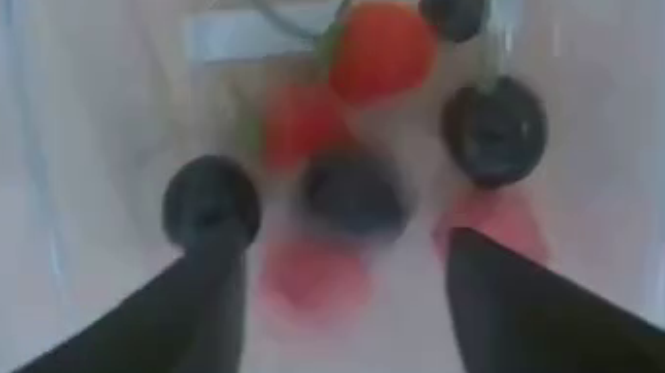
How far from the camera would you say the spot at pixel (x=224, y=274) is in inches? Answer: 3.3 inches
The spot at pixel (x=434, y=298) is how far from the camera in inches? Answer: 6.9 inches
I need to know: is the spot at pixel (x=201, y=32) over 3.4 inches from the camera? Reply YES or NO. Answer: YES
